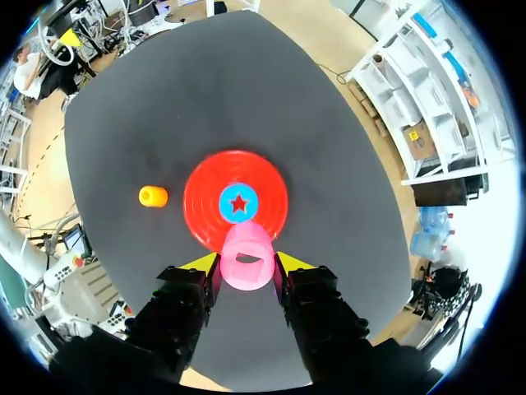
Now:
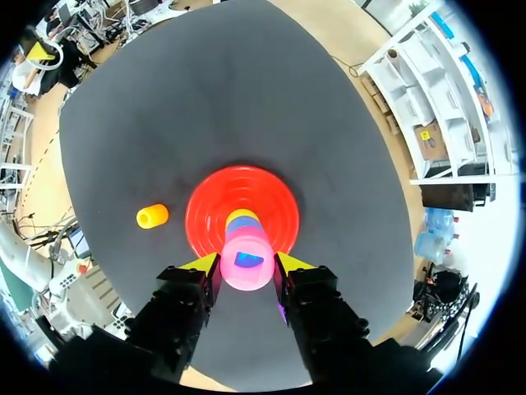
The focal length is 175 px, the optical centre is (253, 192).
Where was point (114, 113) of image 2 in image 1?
[119, 109]
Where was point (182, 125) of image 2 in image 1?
[182, 119]
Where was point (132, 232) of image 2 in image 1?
[133, 214]
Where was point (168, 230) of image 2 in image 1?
[168, 213]
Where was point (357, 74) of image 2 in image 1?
[345, 81]
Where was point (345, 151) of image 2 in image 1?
[329, 141]
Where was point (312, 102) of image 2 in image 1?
[297, 99]
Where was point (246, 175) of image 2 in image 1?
[240, 159]
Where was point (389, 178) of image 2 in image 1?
[373, 166]
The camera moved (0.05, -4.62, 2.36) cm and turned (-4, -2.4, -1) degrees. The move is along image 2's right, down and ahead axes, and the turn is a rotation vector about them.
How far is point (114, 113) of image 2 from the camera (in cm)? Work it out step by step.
Same point in image 1: (119, 109)
Lens distortion: too large to triangulate
Depth ≈ 23.6 cm
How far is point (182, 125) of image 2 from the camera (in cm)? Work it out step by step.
Same point in image 1: (182, 119)
Lens distortion: too large to triangulate
Depth ≈ 25.1 cm
